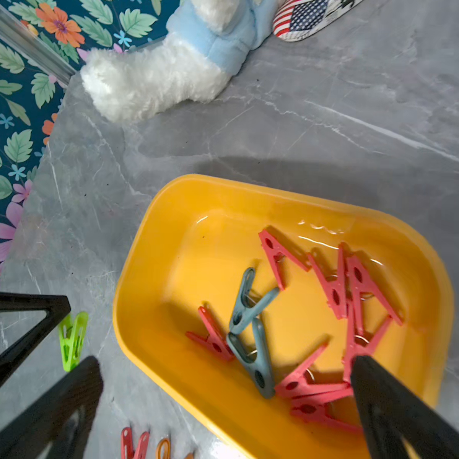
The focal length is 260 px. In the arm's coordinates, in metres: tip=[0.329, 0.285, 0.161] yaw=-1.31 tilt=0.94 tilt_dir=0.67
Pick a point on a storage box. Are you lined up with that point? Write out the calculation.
Storage box: at (159, 246)
Spot straight below the gripper: (306, 349)
Gap right in the picture ≈ -0.133 m
Gap up in the picture ≈ 0.091 m
Picture right, in the arm's axes = (cos(yaw), sin(yaw)) = (cos(-1.31), sin(-1.31)) = (0.258, -0.966)
Picture up, in the arm's axes = (-sin(yaw), cos(yaw)) = (0.966, 0.258)
Move = gap right * picture right + gap up * picture up = -0.133 * (0.258, -0.966) + 0.091 * (0.966, 0.258) = (0.054, 0.152) m
Target = tip + move = (0.329, 0.285) + (0.054, 0.152) = (0.383, 0.437) m
Distance to move = sqrt(0.054^2 + 0.152^2) = 0.161 m
Lined up (within 0.02 m)? 0.161 >= 0.02, so no
